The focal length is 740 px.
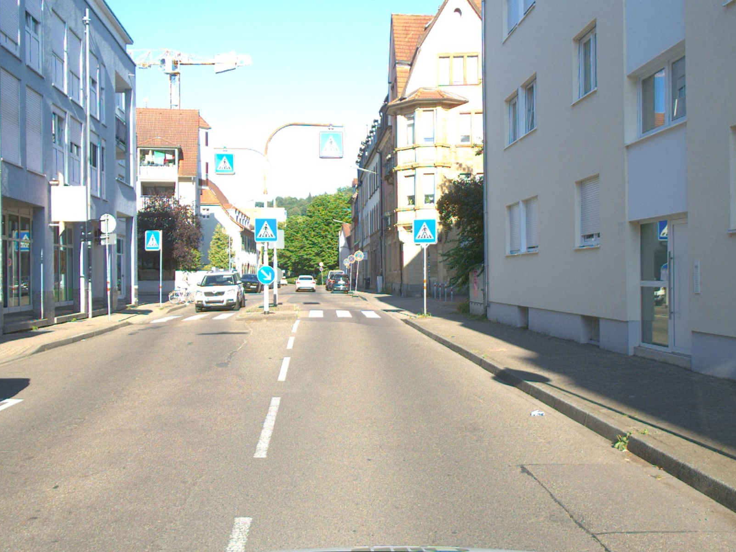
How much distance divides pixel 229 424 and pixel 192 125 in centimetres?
6490

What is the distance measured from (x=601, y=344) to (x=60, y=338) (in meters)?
12.4

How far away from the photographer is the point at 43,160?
21.9 m

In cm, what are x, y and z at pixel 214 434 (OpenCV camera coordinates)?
(-143, 140, 692)

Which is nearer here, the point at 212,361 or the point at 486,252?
the point at 212,361

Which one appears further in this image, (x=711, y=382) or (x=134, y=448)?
(x=711, y=382)

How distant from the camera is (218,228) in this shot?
77.3m

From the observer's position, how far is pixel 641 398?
8.37m

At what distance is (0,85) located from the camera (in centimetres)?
1885

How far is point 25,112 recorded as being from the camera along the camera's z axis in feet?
66.7

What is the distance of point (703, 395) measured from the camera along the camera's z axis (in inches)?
331

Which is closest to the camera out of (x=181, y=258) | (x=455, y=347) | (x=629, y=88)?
(x=629, y=88)

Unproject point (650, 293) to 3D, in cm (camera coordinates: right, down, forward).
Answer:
(480, 28, 1260)

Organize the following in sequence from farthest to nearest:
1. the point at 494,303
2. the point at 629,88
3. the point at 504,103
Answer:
the point at 494,303, the point at 504,103, the point at 629,88

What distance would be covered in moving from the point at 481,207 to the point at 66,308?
50.9 ft

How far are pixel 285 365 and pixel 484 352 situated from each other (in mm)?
3587

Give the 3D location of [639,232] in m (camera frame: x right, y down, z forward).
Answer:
(4.62, -0.71, 12.63)

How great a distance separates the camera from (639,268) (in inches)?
497

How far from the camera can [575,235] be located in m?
15.0

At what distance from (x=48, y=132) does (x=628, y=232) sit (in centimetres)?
1731

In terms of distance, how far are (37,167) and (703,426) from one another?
19784 mm

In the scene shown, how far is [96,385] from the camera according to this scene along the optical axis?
416 inches

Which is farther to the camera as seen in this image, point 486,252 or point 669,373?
point 486,252
